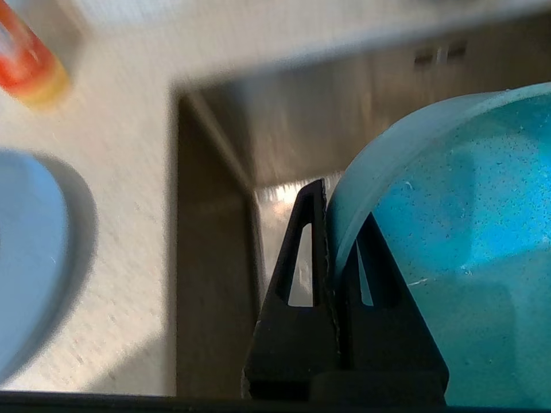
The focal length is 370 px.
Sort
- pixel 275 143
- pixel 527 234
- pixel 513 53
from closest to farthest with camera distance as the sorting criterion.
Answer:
pixel 527 234
pixel 513 53
pixel 275 143

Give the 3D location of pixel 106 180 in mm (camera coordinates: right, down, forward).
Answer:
(-138, -21, 311)

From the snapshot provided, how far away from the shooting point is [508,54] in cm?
34.6

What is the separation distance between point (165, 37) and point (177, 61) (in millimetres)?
42

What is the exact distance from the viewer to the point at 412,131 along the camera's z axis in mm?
96

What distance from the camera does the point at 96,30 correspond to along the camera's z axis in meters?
0.405

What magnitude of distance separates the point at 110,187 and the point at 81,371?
138 mm

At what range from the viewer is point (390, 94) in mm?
382

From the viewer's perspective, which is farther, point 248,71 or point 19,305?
point 248,71

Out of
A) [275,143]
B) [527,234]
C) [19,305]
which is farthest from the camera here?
[275,143]

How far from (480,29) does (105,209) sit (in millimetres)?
355

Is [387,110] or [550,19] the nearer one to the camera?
[550,19]

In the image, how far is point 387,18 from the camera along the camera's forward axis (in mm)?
336

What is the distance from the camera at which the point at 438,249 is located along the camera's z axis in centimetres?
14.8

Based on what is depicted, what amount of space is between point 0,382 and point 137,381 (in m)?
0.094

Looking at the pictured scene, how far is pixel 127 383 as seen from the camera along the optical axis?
23.6 centimetres

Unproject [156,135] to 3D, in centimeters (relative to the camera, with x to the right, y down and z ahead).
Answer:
(-10.2, -6.0, 32.3)

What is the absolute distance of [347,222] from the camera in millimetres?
91

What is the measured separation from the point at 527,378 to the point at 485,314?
25 millimetres

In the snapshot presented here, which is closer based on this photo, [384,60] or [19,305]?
[19,305]

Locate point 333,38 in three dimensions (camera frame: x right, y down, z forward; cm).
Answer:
(5.2, -15.2, 33.6)

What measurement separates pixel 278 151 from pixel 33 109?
252mm

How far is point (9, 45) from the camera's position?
314mm
